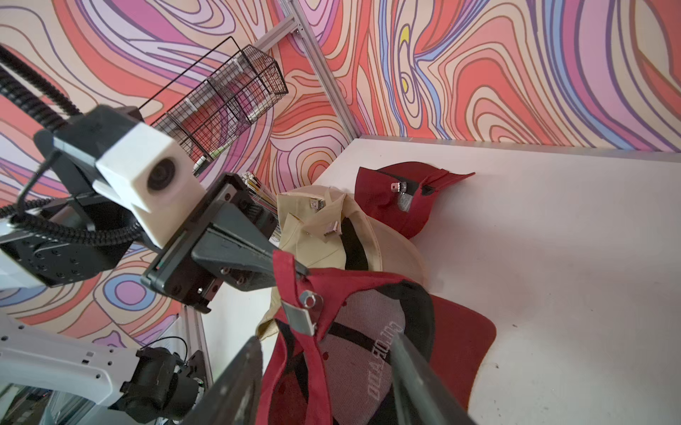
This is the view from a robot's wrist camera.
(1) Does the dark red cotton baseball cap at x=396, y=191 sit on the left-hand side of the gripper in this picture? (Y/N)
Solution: N
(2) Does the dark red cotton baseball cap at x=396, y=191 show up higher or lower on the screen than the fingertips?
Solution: The dark red cotton baseball cap at x=396, y=191 is higher in the frame.
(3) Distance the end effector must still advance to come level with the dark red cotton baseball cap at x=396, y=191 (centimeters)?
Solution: I'd say 40.4 centimeters.
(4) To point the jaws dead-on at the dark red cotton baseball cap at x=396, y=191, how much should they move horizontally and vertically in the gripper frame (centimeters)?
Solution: It's 13.6 centimeters right and 9.9 centimeters down.
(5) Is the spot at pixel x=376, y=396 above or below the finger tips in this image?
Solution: The spot at pixel x=376, y=396 appears below the finger tips in the image.
